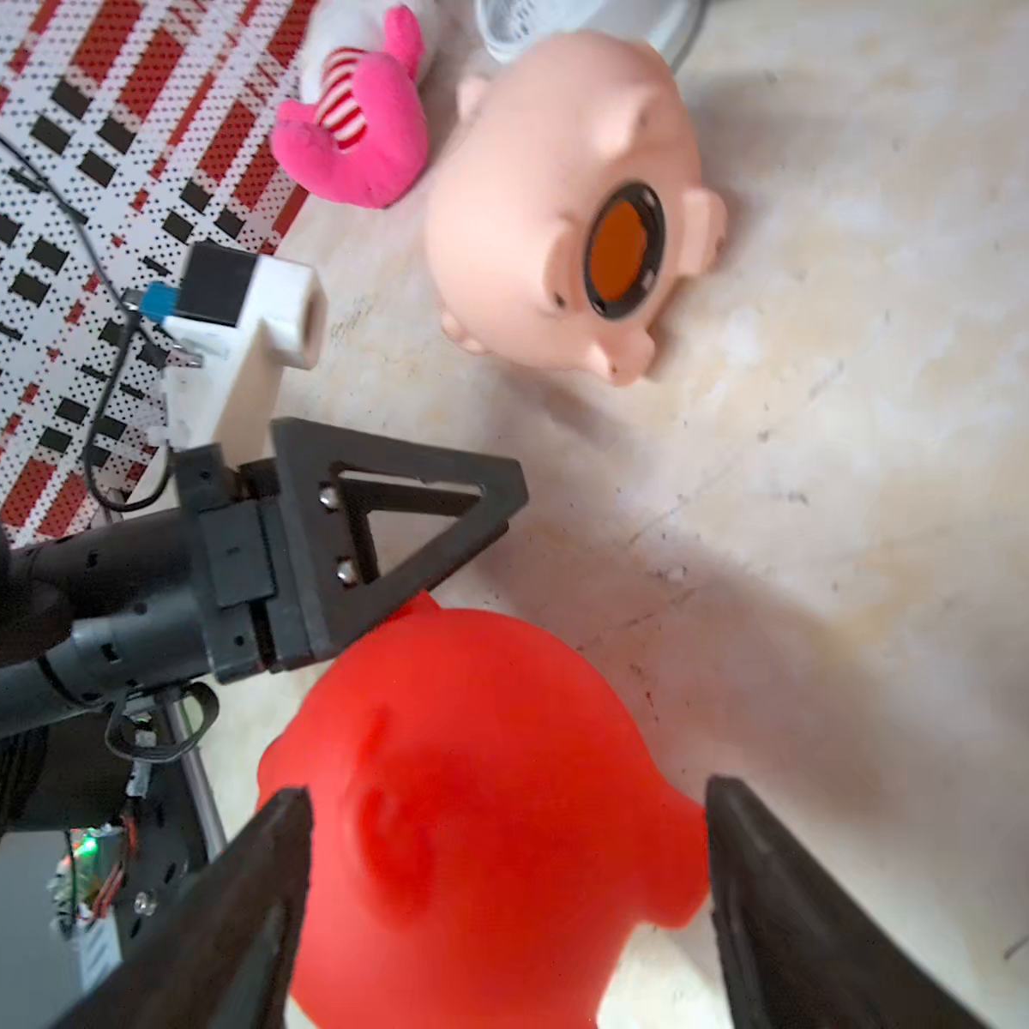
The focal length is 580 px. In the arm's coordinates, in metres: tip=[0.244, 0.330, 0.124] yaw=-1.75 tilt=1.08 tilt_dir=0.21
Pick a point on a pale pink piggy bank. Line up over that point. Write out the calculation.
Pale pink piggy bank: at (573, 208)
Spot straight below the gripper: (597, 836)
Offset right in the picture ≈ 0.008 m (measured in the arm's xy plane; from this camera angle, the point appears left of the landing spot)
Offset up in the picture ≈ 0.170 m
Picture right, in the arm's axes = (cos(yaw), sin(yaw)) = (cos(-1.75), sin(-1.75)) = (-0.178, -0.984)
Picture up, in the arm's axes = (-sin(yaw), cos(yaw)) = (0.984, -0.178)
Move = offset right × picture right + offset up × picture up = 0.008 × (-0.178, -0.984) + 0.170 × (0.984, -0.178) = (0.166, -0.038) m
New position = tip + move = (0.244, 0.330) + (0.166, -0.038) = (0.410, 0.292) m
Distance to move = √(0.166² + (-0.038)²) = 0.170 m
Already lined up (within 0.02 m)? 0.170 ≥ 0.02, so no
